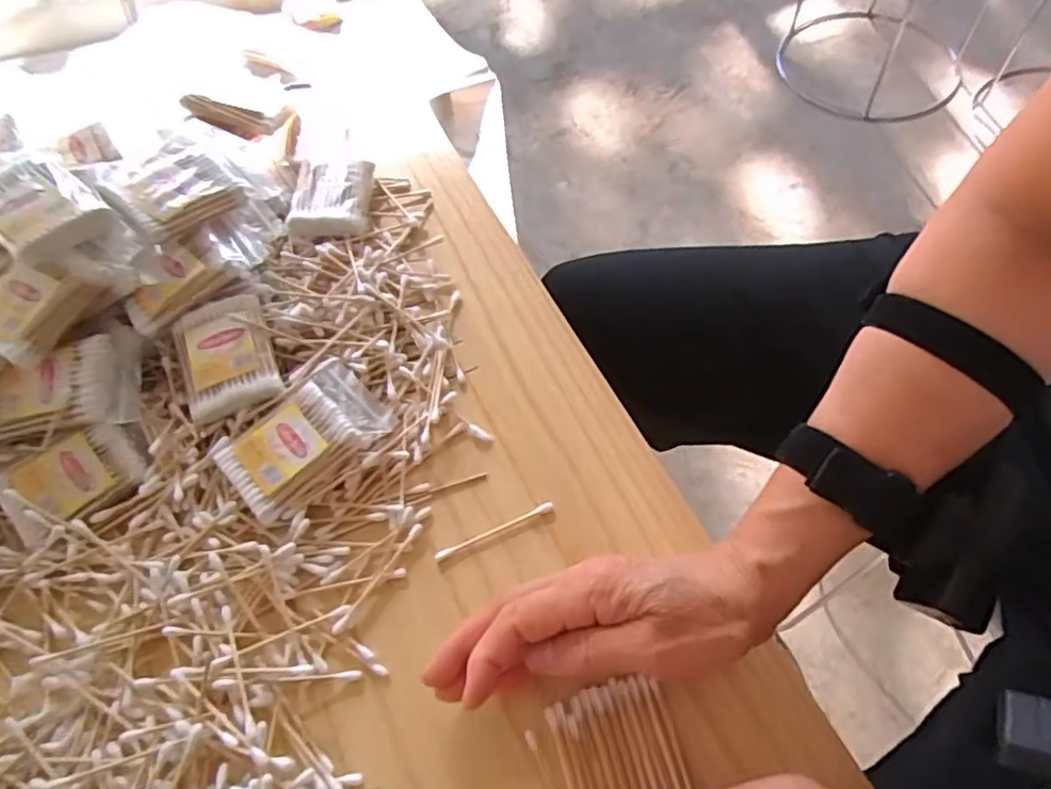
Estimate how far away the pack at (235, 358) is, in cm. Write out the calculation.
Endpoints: (209, 302), (239, 410)
True span ≈ 6.9 cm
Span in the image = √((239 − 209)² + (410 − 302)²) = 112 px
Focal length ≈ 670 px
Depth = focal length × true span / span in the image = 670 × 6.9 / 112 = 41.3 cm
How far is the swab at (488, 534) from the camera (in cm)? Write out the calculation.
Endpoints: (434, 559), (553, 505)
True span ≈ 7.4 cm
Span in the image = √((553 − 434)² + (559 − 505)²) = 131 px
Depth = focal length × true span / span in the image = 670 × 7.4 / 131 = 37.8 cm
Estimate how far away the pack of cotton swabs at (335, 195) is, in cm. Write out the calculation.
Endpoints: (291, 200), (371, 199)
True span ≈ 5.9 cm
Span in the image = √((371 − 291)² + (200 − 199)²) = 80 px
Depth = focal length × true span / span in the image = 670 × 5.9 / 80 = 49.4 cm
